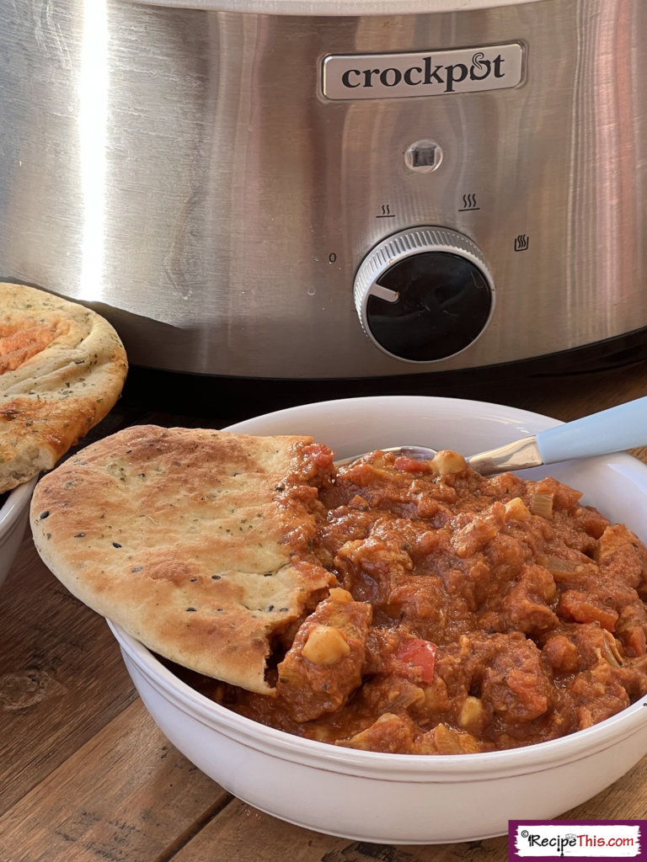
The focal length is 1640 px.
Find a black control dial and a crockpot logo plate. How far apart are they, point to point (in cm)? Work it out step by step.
Black control dial: at (424, 293), depth ≈ 68.0 cm
Crockpot logo plate: at (422, 71), depth ≈ 63.4 cm
Gap in the image plane ≈ 8.2 cm
Depth gap = 68.0 - 63.4 = 4.6 cm
Straight-line distance = sqrt(gap in the image plane^2 + depth gap^2) = sqrt(8.2^2 + 4.6^2) = 9.4 cm
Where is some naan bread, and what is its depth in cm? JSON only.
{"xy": [189, 541], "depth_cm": 58.2}
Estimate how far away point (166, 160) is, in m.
0.664
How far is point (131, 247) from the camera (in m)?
0.691
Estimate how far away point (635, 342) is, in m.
0.745
